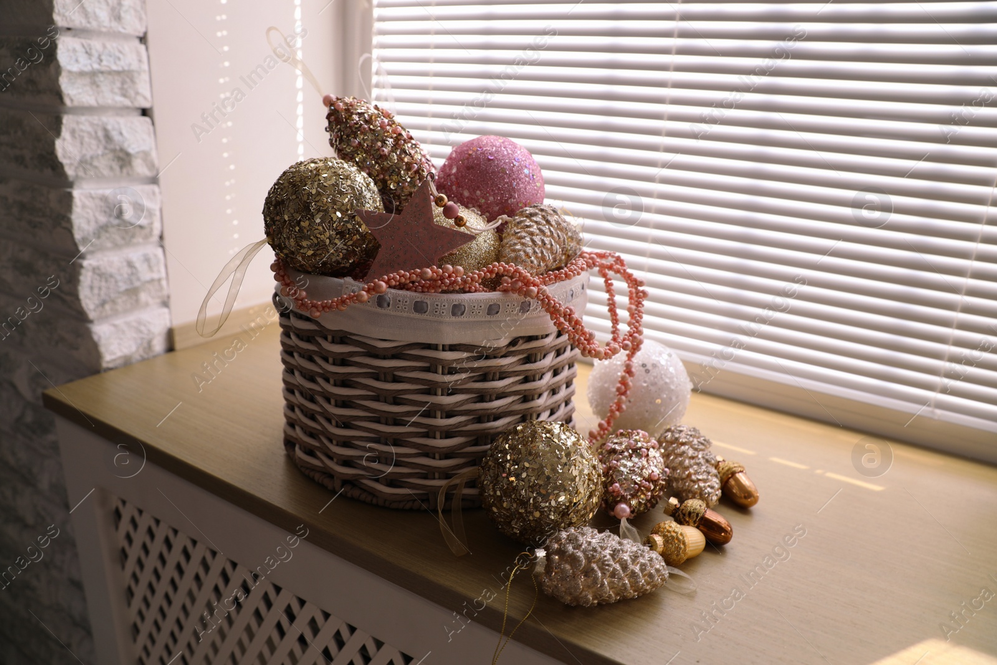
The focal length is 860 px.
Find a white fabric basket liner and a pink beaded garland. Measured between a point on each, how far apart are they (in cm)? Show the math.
White fabric basket liner: pixel (438, 311), depth ≈ 56.0 cm
Pink beaded garland: pixel (524, 290), depth ≈ 57.2 cm
Offset in the image plane ≈ 5.8 cm
Depth offset = 57.2 - 56.0 = 1.2 cm
Distance = sqrt(offset in the image plane^2 + depth offset^2) = sqrt(5.8^2 + 1.2^2) = 5.9 cm
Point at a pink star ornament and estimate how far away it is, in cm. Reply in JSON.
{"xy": [411, 235], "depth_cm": 57.3}
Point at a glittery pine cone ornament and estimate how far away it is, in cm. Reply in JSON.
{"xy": [597, 568], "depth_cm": 53.1}
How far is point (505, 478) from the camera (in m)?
0.556
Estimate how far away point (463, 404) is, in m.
0.588
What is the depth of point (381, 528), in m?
0.601
